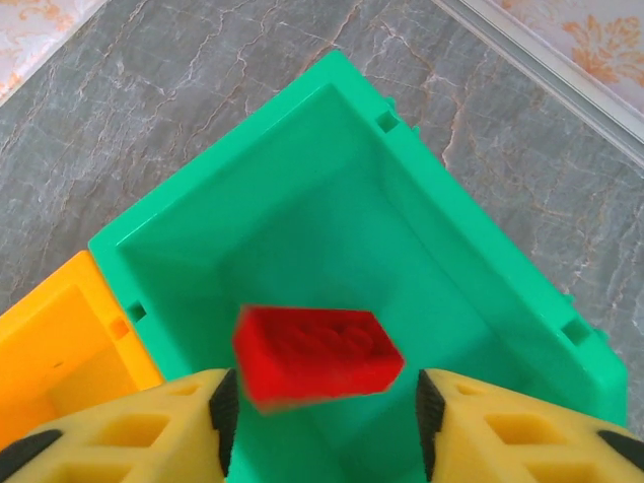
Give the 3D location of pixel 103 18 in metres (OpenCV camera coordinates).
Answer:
(-0.146, -0.149, 0.263)

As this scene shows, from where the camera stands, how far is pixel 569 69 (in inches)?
8.96

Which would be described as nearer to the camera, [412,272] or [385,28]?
[412,272]

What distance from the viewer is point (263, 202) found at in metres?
0.19

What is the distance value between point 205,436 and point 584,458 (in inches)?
2.40

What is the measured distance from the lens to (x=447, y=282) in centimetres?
19.7

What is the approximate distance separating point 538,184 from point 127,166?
0.23 meters

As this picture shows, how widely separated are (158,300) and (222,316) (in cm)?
4.6

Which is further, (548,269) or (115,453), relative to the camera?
(548,269)

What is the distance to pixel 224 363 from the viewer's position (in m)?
0.16

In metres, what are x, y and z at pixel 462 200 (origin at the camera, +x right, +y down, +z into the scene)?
(0.046, -0.013, 0.128)

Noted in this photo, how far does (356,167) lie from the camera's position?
21.1cm

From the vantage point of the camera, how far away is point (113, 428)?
68 millimetres

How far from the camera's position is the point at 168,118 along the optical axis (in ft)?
0.80

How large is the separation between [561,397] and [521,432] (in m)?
0.11

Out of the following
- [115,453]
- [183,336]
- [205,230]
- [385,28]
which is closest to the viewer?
[115,453]

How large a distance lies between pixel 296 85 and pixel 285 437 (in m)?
0.14

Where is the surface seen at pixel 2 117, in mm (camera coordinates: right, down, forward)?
(-216, -84, 267)

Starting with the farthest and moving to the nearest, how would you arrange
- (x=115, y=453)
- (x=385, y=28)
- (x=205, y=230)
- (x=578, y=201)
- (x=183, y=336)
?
(x=385, y=28) → (x=578, y=201) → (x=205, y=230) → (x=183, y=336) → (x=115, y=453)

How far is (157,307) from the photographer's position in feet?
0.47

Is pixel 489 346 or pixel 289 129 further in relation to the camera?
pixel 489 346

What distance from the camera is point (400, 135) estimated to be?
135 mm
